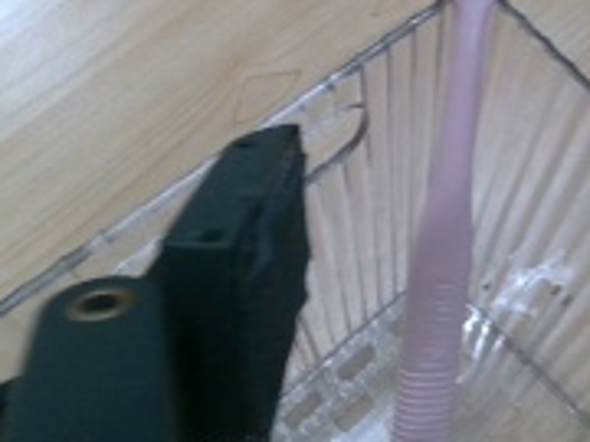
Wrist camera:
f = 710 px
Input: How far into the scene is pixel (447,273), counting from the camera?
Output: Around 10.5 centimetres
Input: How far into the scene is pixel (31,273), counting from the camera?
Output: Around 23.7 centimetres
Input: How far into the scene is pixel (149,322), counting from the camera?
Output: Around 7.5 centimetres
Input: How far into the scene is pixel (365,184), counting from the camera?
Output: Around 14.8 centimetres
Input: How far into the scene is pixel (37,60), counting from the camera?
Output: Around 27.3 centimetres
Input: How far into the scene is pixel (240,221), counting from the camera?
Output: Around 8.2 centimetres
